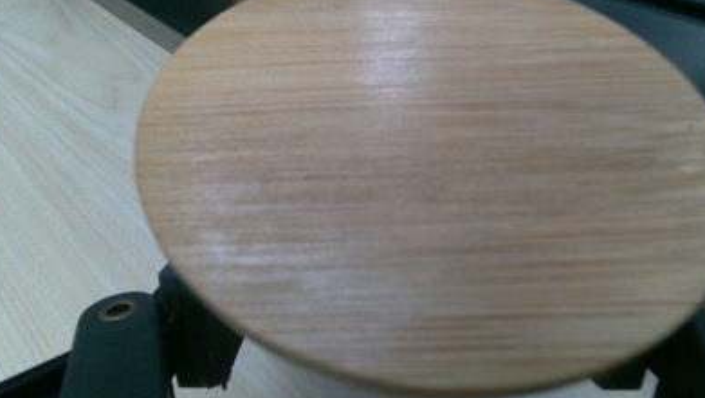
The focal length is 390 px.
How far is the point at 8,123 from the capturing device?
0.196 m

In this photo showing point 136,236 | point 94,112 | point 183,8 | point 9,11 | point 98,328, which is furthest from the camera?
point 9,11

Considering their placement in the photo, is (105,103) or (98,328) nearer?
(98,328)

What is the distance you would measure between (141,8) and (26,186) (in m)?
0.118

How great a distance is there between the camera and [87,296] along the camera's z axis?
0.471ft

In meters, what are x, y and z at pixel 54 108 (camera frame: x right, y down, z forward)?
(-0.153, -0.046, 0.201)

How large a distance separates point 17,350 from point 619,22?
0.313 metres

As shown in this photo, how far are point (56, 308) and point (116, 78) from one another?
0.130 m

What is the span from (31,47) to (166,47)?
0.274 ft

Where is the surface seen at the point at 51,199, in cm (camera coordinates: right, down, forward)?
(-13.0, 0.0, 16.9)

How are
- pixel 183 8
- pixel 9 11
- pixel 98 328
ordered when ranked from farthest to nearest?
pixel 9 11, pixel 183 8, pixel 98 328

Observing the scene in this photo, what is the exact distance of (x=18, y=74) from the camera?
0.716 feet

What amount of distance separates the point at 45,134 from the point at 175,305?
0.170m

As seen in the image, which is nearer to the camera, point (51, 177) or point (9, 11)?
point (51, 177)

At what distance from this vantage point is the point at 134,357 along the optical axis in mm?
62

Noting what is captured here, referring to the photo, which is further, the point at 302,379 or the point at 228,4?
the point at 228,4

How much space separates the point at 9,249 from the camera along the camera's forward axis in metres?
0.156

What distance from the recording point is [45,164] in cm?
18.0

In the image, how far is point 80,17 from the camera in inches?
9.83

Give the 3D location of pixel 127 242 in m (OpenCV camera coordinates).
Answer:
(-0.090, 0.017, 0.156)

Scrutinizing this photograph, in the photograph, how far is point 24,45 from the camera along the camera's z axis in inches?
9.18

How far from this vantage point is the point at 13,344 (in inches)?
5.30
